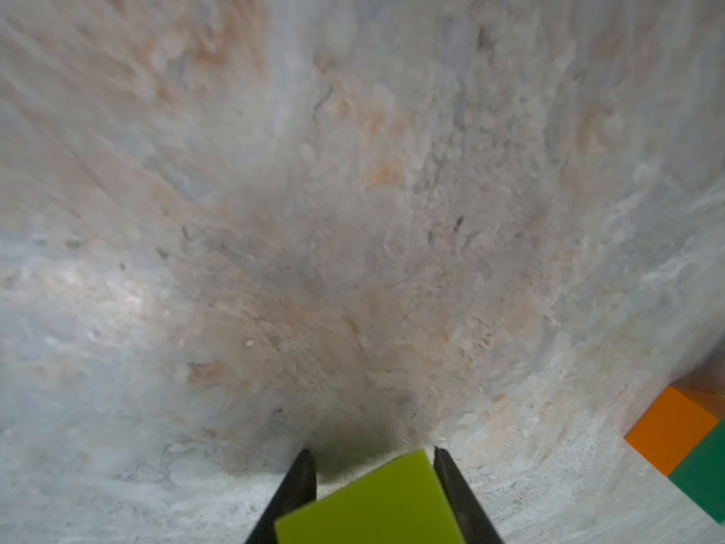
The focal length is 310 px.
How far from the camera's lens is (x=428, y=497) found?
2.63 inches

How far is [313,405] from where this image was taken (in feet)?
0.283

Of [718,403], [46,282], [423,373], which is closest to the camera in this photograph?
[46,282]

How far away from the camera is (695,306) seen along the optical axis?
0.118 meters

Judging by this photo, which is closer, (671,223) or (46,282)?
(46,282)

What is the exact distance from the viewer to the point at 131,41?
50 millimetres

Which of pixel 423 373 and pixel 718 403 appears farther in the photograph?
pixel 718 403

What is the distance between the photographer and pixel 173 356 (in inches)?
2.76

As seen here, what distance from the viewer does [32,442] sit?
6.9cm

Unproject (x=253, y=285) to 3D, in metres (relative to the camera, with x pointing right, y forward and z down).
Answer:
(-0.024, 0.069, 0.003)

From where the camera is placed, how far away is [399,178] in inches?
2.70

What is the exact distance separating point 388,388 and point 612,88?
9.1cm

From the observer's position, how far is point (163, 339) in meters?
0.068

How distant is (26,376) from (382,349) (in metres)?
0.077

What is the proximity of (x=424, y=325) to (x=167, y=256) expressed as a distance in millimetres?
63

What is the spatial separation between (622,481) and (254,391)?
216mm

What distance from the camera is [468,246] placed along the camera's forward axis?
7.9 cm

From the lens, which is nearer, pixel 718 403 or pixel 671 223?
pixel 671 223

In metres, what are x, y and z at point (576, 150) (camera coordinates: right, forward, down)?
(0.054, 0.077, -0.028)

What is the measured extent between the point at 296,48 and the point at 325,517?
0.283 feet

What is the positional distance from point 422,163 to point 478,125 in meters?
0.015

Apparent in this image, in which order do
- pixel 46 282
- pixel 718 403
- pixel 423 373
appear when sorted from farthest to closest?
pixel 718 403 → pixel 423 373 → pixel 46 282

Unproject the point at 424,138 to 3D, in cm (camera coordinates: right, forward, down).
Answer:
(1.3, 6.7, -2.6)
